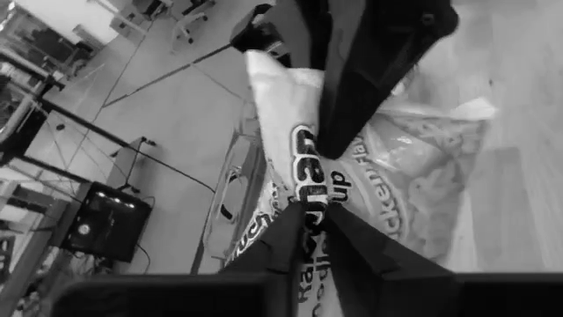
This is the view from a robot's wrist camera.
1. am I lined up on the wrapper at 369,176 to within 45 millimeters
Yes.
